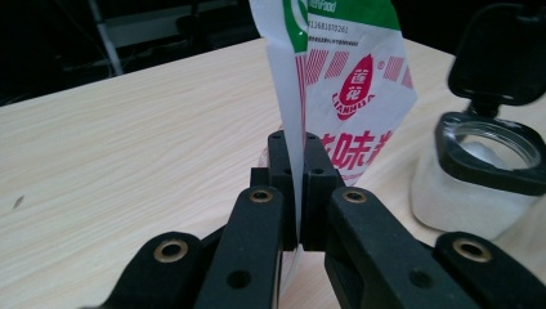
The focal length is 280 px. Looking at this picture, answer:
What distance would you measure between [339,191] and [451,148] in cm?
17.4

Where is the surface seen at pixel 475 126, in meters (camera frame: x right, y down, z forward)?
(0.174, -0.024, 0.237)

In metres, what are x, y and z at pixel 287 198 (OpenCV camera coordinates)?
(0.005, 0.014, 0.086)

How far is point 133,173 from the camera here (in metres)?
0.302

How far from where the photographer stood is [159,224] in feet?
0.834

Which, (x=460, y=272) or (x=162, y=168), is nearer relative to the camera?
(x=460, y=272)

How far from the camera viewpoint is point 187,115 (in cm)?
38.3

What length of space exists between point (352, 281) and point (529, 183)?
0.634 ft

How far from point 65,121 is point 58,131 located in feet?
0.077

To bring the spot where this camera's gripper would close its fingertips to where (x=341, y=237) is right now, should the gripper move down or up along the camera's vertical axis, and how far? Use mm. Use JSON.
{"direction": "down", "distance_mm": 19}

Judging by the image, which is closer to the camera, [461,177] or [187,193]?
[461,177]

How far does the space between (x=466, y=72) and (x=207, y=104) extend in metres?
0.307

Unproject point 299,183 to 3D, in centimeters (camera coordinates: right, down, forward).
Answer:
(0.8, 0.9, 8.6)

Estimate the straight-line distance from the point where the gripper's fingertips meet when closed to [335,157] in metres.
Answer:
0.058

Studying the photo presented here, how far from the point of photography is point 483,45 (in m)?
0.227

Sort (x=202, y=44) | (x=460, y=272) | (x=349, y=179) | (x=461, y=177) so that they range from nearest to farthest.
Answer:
(x=460, y=272) < (x=349, y=179) < (x=461, y=177) < (x=202, y=44)

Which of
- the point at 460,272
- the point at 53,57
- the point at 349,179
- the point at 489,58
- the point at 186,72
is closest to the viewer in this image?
the point at 460,272

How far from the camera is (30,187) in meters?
0.285

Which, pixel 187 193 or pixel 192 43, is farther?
pixel 192 43

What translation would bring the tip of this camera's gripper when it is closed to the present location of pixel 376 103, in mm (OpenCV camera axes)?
(43, -28, 29)

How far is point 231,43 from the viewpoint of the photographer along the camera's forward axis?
119.0 cm

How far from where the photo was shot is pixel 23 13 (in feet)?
4.295

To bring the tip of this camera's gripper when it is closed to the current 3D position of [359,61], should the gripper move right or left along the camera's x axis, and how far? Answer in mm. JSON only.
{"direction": "right", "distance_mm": 29}

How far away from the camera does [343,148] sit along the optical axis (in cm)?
15.9

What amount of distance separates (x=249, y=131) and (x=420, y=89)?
11.33 inches

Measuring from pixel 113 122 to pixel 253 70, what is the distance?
23.6 centimetres

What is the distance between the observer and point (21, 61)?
4.508ft
